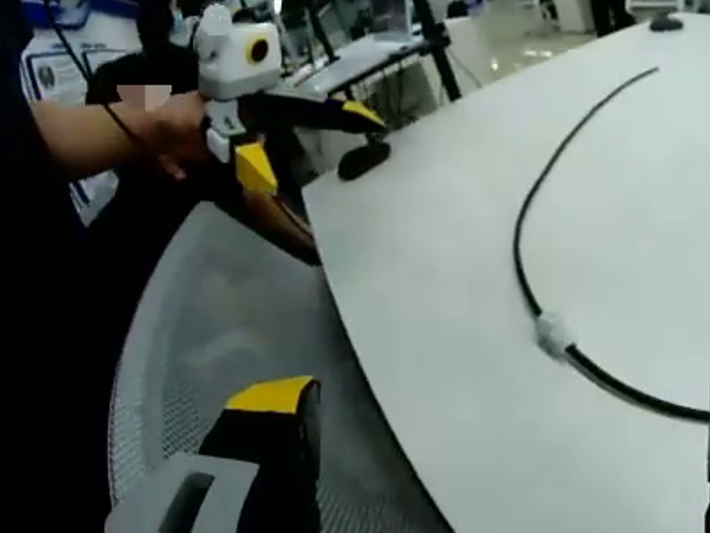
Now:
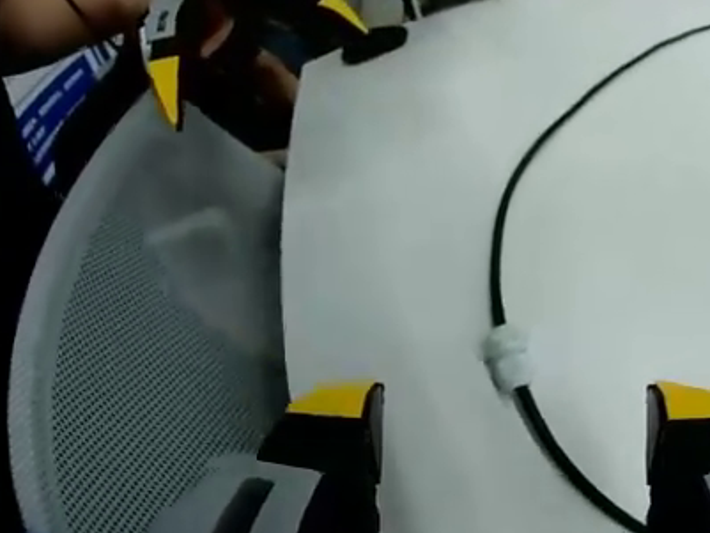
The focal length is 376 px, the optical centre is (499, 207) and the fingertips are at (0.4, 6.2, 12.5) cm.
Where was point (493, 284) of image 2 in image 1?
[525, 291]
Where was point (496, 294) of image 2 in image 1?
[530, 296]
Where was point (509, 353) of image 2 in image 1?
[553, 326]
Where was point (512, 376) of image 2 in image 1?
[561, 339]
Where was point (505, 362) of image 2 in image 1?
[553, 332]
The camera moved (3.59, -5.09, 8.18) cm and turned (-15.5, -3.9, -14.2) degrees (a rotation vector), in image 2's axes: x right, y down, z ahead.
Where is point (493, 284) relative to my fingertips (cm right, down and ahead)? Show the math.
Match in image 1: (525, 291)
Lens distortion: small
Corrected for the turn = (525, 291) rotated by (15.5, 3.9, 14.2) degrees = (541, 196)
Parallax in y = 196 - 284 = -88 px
Pixels from centre = 196 - 207 = -11 px
Depth = (focal length × move down - pixels from centre × move ahead) / parallax = (376 × (-5.09) - (-11) × 8.18) / (-88) = (-1913.84 - (-89.98)) / (-88) = -1823.86 / (-88) = 20.7 cm
Right of the camera = (x - centre x) × depth / focal length = (493 - 499) × 20.7 / 376 = -0.3 cm
Down from the camera = (y - centre y) × depth / focal length = (284 - 207) × 20.7 / 376 = 4.2 cm
Offset = (right, down, depth) - fingertips = (-0.3, 4.2, 20.7) - (0.4, 6.2, 12.5) = (-0.7, -2.0, 8.2) cm
Between the fingers? no
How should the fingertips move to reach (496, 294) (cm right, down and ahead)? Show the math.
Match in image 1: (530, 296)
Lens distortion: small
Corrected for the turn = (530, 296) rotated by (15.5, 3.9, 14.2) degrees = (545, 202)
Parallax in y = 202 - 294 = -92 px
Pixels from centre = 202 - 207 = -5 px
Depth = (focal length × move down - pixels from centre × move ahead) / parallax = (376 × (-5.09) - (-5) × 8.18) / (-92) = (-1913.84 - (-40.9)) / (-92) = -1872.94 / (-92) = 20.4 cm
Right of the camera = (x - centre x) × depth / focal length = (496 - 499) × 20.4 / 376 = -0.2 cm
Down from the camera = (y - centre y) × depth / focal length = (294 - 207) × 20.4 / 376 = 4.7 cm
Offset = (right, down, depth) - fingertips = (-0.2, 4.7, 20.4) - (0.4, 6.2, 12.5) = (-0.6, -1.5, 7.9) cm
Between the fingers? no
